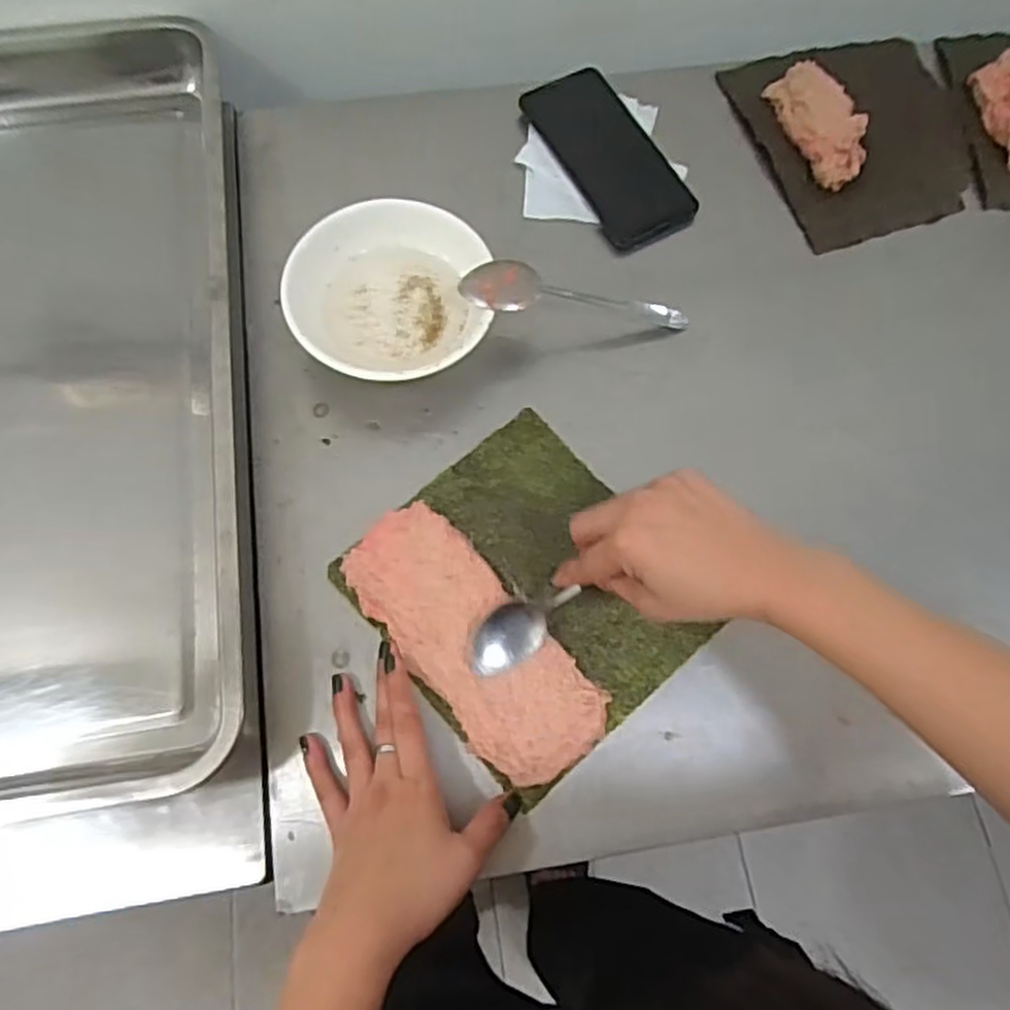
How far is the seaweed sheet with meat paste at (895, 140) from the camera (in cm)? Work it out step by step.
Edge pixels: (762, 160), (954, 105)
Actual span across the line of sight ≈ 16.5 cm
Span in the image = √((954 - 762)² + (160 - 105)²) = 200 px
Focal length ≈ 740 px
Distance from the camera = focal length × actual span / span in the image = 740 × 16.5 / 200 = 61.0 cm
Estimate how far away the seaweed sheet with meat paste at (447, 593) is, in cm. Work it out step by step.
Edge pixels: (426, 485), (619, 724)
Actual span across the line of sight ≈ 20.1 cm
Span in the image = √((619 - 426)² + (724 - 485)²) = 307 px
Distance from the camera = focal length × actual span / span in the image = 740 × 20.1 / 307 = 48.4 cm
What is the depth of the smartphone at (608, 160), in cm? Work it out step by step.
Edge pixels: (556, 79), (664, 238)
Actual span across the line of sight ≈ 15.8 cm
Span in the image = √((664 - 556)² + (238 - 79)²) = 192 px
Distance from the camera = focal length × actual span / span in the image = 740 × 15.8 / 192 = 60.9 cm
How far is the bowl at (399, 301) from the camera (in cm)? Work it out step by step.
Edge pixels: (281, 311), (492, 312)
Actual span across the line of sight ≈ 14.9 cm
Span in the image = √((492 - 281)² + (312 - 311)²) = 211 px
Distance from the camera = focal length × actual span / span in the image = 740 × 14.9 / 211 = 52.3 cm
